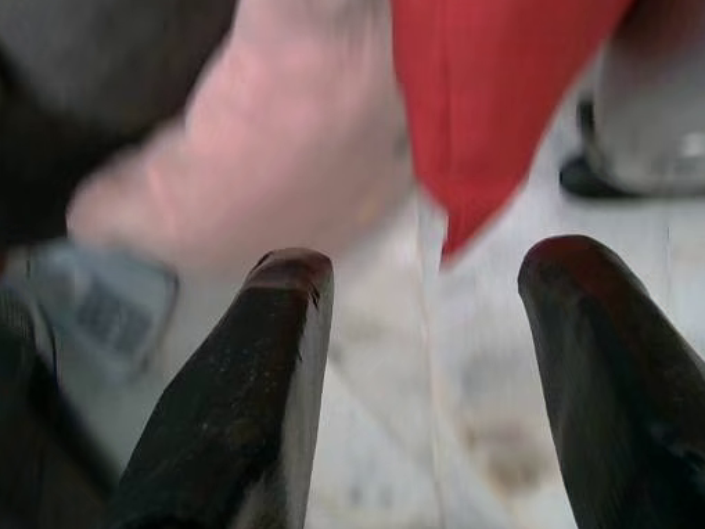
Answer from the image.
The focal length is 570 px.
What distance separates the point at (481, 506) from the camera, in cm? 76.9 centimetres
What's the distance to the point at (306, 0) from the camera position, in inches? 17.3 inches
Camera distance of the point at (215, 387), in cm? 6.3 centimetres
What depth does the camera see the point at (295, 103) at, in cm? 48.5 centimetres
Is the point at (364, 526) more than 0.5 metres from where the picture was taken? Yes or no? yes
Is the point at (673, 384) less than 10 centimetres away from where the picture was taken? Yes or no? yes
